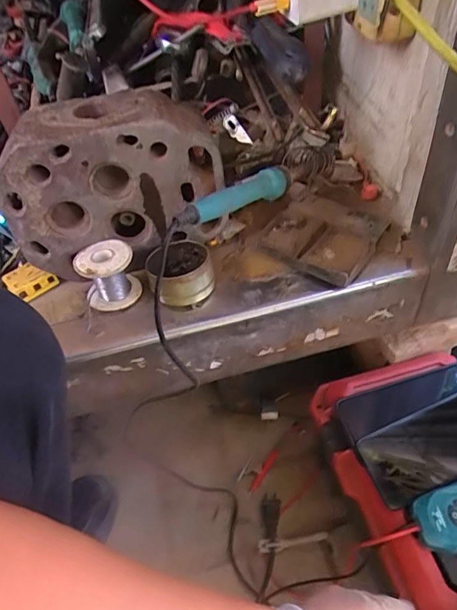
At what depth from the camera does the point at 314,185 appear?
509 mm

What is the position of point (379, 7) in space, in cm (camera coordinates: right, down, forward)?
(12.9, -25.2, 37.6)

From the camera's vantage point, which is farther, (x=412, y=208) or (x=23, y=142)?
(x=412, y=208)

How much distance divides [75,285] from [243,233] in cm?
19.2

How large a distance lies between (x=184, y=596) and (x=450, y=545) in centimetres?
24.0

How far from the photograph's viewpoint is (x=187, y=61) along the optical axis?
54.8 cm

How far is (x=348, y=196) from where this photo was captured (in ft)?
1.631

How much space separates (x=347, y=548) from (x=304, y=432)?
162mm

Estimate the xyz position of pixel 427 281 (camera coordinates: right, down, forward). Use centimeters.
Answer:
(21.1, -2.5, 46.9)

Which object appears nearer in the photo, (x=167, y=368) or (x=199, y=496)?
(x=167, y=368)

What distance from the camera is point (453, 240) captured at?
441 millimetres

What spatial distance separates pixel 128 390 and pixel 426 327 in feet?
1.173

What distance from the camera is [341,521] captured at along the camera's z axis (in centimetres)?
58.5

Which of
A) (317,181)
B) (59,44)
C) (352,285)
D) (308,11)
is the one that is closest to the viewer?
(308,11)

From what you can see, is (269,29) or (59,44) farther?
(59,44)

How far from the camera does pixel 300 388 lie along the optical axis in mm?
737

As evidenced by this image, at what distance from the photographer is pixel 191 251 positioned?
47.7cm

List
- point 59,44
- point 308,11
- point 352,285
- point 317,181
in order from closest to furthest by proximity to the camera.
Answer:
1. point 308,11
2. point 352,285
3. point 317,181
4. point 59,44

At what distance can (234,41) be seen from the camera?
51.7 centimetres

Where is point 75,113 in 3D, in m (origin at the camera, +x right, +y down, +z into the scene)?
(-0.136, -0.171, 0.408)

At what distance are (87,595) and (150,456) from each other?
0.418m

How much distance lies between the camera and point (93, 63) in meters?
0.556

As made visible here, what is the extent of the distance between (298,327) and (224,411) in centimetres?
29.2
